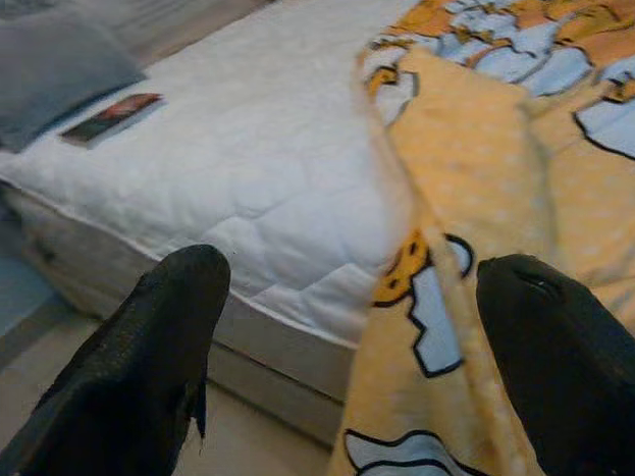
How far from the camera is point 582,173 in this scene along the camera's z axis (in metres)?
0.400

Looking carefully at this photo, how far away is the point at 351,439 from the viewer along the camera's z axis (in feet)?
1.346

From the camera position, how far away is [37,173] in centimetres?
86.4

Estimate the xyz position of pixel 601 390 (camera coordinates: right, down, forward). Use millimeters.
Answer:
(42, 23, 61)

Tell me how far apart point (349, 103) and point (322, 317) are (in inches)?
14.44

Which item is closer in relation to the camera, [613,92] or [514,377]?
[514,377]

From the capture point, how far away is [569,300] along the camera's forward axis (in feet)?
0.244

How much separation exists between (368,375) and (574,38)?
602 millimetres

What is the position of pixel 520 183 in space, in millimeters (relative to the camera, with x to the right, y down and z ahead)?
(169, -45, 348)

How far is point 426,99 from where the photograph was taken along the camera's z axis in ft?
1.544

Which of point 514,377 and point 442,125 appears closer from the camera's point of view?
point 514,377

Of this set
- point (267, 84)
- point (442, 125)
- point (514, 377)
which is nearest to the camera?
point (514, 377)

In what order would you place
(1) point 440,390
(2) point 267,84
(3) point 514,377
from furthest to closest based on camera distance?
(2) point 267,84 > (1) point 440,390 > (3) point 514,377

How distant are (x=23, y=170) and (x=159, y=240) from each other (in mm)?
477

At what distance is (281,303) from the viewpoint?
53.0cm

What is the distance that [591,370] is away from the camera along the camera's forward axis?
2.49 inches

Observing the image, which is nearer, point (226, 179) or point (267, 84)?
point (226, 179)

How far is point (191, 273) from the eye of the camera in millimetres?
84

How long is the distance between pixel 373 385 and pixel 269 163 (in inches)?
13.83

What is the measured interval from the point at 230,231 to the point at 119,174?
30.1 centimetres

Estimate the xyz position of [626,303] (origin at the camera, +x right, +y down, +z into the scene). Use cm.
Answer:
(23.1, 4.9, 31.1)

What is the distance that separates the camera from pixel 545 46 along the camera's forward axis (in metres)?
0.633

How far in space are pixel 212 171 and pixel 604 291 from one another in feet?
1.686
